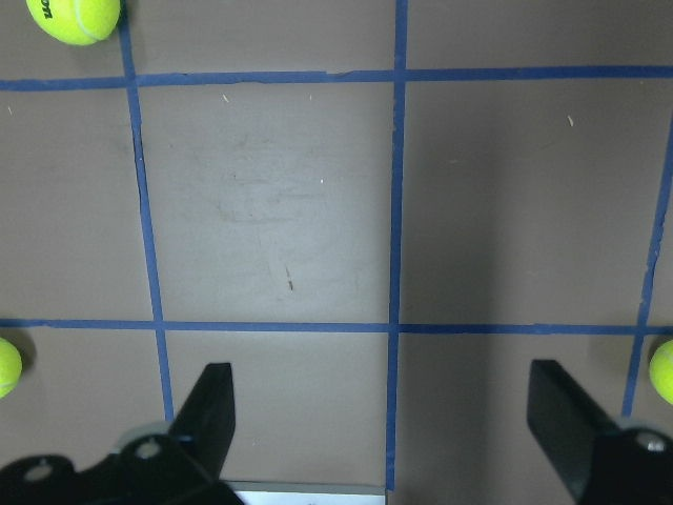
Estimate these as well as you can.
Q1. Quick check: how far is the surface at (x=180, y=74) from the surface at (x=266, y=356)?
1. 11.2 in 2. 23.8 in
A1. 1. 11.2 in

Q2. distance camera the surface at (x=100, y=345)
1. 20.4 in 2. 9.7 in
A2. 1. 20.4 in

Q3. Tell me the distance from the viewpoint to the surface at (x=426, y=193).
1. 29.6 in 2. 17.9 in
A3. 2. 17.9 in

